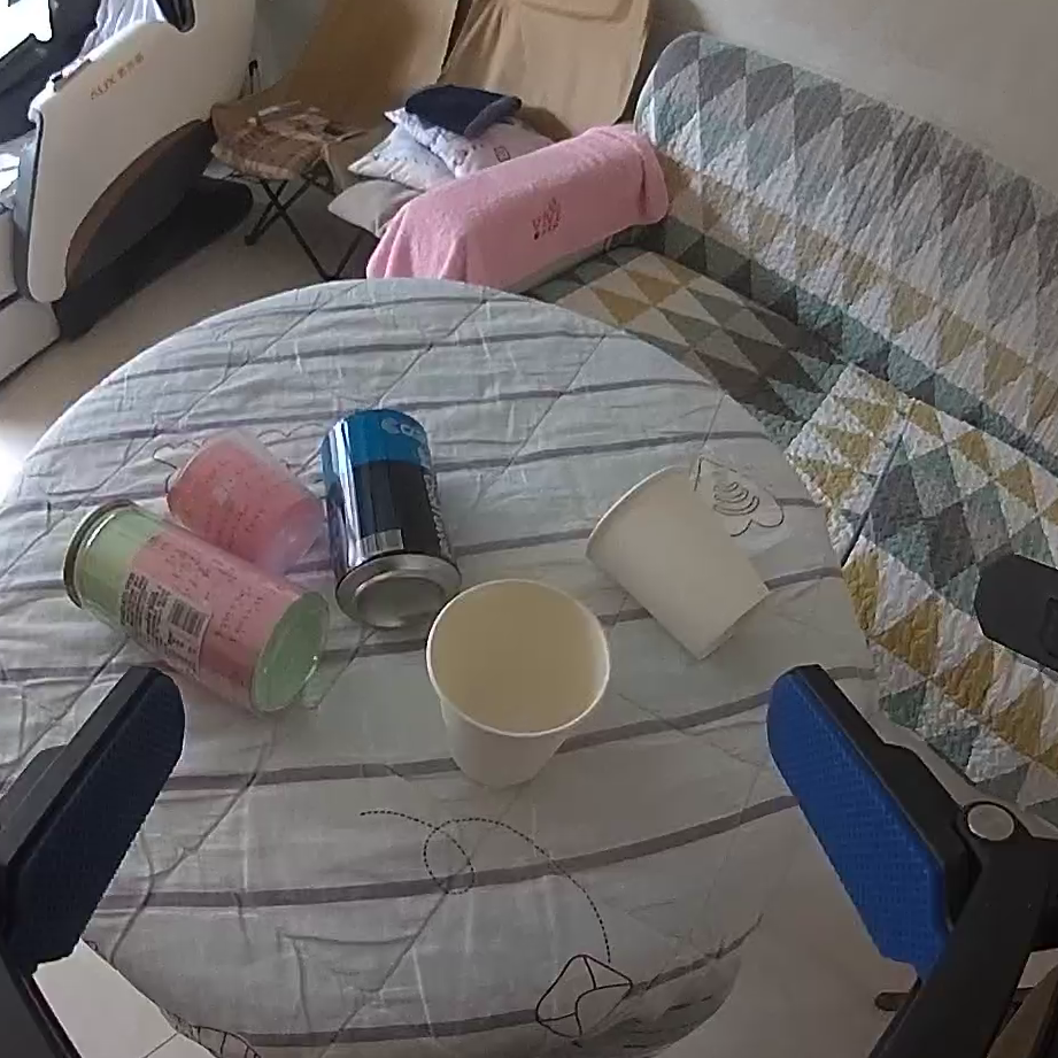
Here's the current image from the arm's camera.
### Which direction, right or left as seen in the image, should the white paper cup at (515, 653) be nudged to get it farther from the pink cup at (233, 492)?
Right.

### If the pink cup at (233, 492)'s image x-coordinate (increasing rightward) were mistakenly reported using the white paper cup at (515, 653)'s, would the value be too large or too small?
Too large.

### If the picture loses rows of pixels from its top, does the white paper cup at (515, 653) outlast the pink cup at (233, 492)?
Yes.

